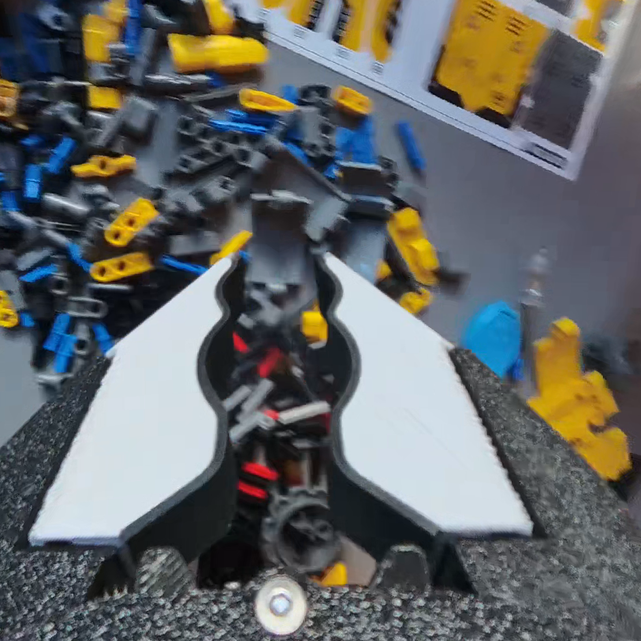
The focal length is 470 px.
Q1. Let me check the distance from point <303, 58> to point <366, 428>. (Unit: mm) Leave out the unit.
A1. 187

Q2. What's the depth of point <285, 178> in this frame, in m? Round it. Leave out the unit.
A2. 0.20

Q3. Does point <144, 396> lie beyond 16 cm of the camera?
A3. nope

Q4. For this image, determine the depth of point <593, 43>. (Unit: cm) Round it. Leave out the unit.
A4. 25

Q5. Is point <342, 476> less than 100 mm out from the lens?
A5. yep

